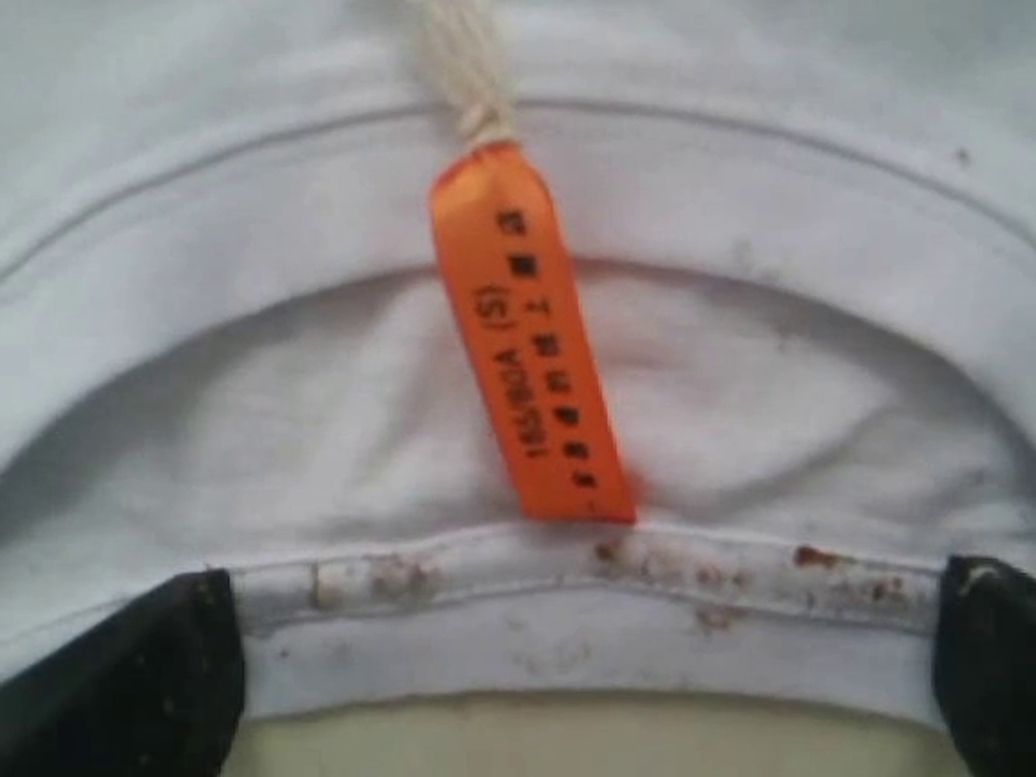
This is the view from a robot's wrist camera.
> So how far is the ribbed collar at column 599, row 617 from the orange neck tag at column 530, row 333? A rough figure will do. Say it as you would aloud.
Two inches.
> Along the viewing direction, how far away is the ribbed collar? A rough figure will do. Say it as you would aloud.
Five inches.
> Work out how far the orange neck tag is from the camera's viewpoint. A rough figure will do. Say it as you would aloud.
Four inches.
